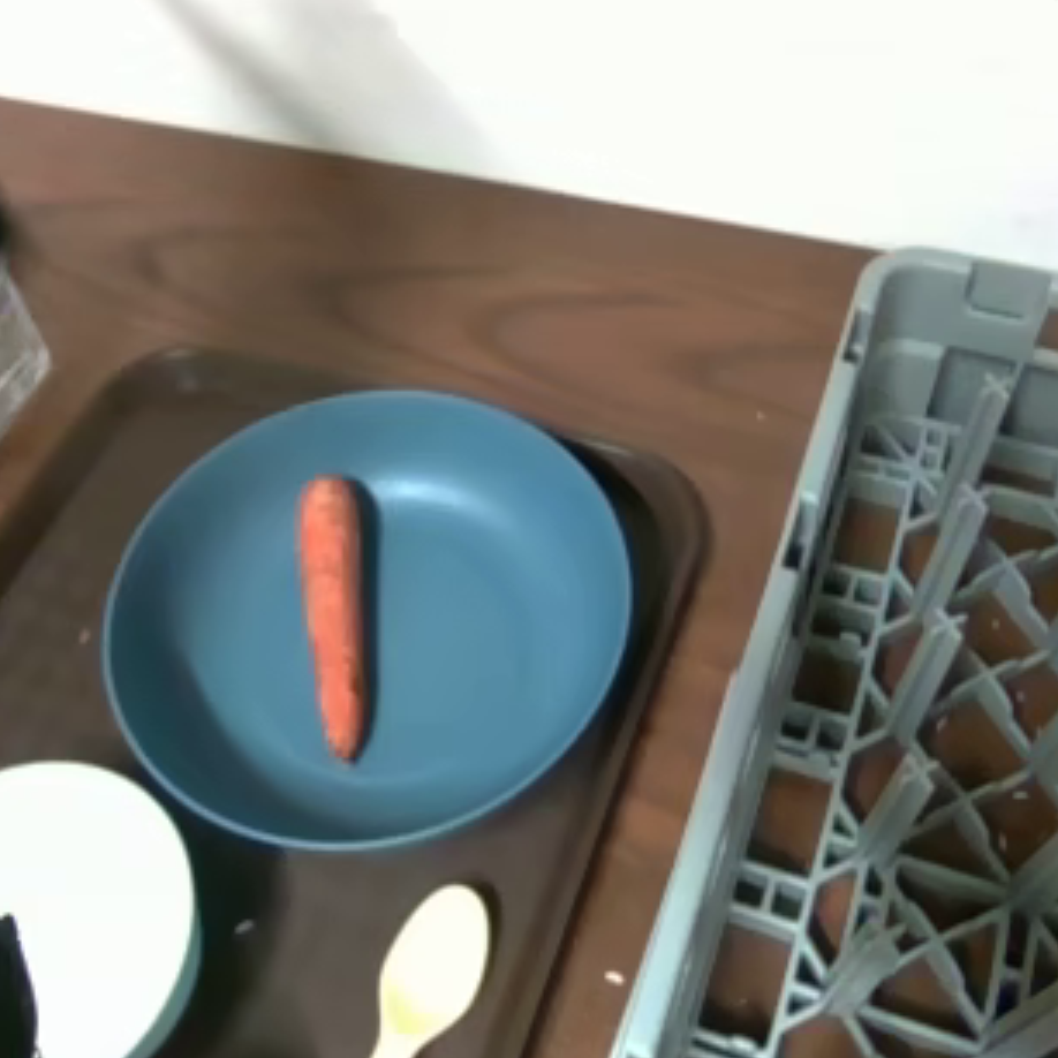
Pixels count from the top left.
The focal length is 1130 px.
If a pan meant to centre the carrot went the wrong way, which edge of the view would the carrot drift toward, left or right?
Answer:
left
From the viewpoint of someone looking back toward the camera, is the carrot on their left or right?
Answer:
right
